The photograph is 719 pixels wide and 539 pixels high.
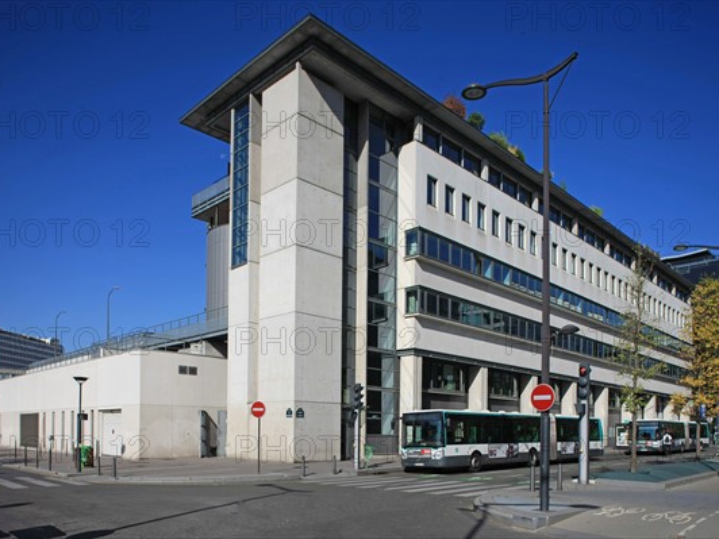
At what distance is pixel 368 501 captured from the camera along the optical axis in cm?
1698

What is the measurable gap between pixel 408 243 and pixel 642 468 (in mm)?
17956

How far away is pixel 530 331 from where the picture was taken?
165 ft

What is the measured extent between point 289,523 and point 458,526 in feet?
10.7

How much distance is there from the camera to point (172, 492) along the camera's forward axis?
19.8m

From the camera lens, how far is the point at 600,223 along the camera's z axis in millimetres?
62951

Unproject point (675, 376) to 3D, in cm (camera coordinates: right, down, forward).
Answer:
(3660, 1237, 7788)

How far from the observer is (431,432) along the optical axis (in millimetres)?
28294

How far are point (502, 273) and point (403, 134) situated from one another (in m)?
12.5

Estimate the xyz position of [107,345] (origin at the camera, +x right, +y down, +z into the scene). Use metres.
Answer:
(-16.17, 4.85, 43.51)

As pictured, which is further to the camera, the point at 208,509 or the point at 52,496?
the point at 52,496

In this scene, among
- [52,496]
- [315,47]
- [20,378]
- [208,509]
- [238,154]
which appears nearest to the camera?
[208,509]

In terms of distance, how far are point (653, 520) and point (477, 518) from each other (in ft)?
11.4

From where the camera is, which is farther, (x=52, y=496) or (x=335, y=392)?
(x=335, y=392)

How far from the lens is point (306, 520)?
13467mm

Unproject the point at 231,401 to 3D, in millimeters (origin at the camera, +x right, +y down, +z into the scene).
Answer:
(-7068, 7327, 37464)

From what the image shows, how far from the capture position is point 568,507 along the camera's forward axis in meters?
14.7

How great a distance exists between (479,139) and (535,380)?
18.7 metres

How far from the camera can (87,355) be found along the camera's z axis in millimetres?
45442

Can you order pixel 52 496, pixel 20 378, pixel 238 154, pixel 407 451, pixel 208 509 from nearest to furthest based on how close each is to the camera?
1. pixel 208 509
2. pixel 52 496
3. pixel 407 451
4. pixel 238 154
5. pixel 20 378

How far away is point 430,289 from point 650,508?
82.0ft

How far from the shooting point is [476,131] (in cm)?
4457

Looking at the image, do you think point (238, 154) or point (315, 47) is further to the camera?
point (238, 154)
